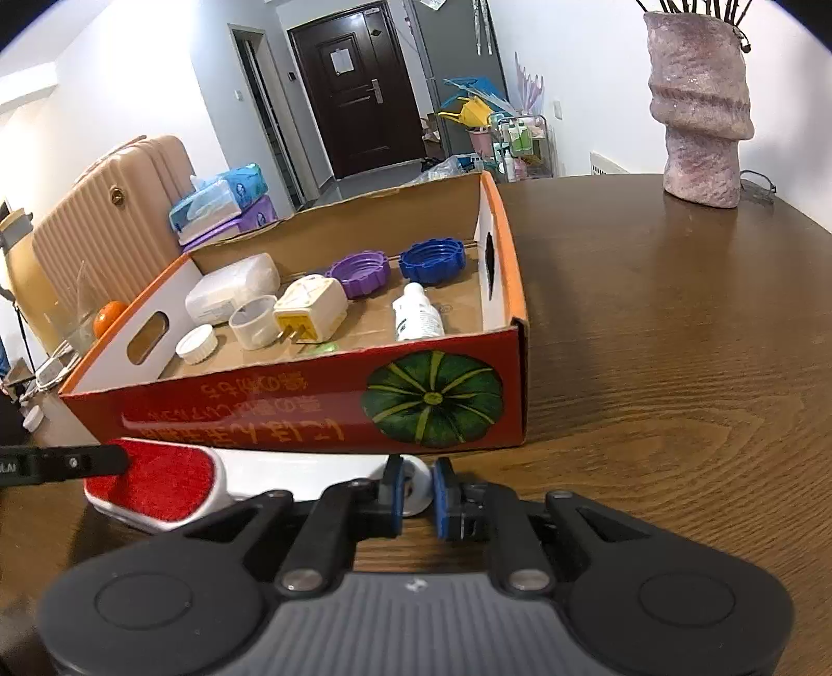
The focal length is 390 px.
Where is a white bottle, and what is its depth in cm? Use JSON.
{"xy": [417, 317], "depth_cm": 22.2}
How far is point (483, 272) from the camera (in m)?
0.269
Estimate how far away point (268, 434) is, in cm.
18.4
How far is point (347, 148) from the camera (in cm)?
389.5
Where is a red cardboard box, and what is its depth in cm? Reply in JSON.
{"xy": [365, 390], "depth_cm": 15.6}
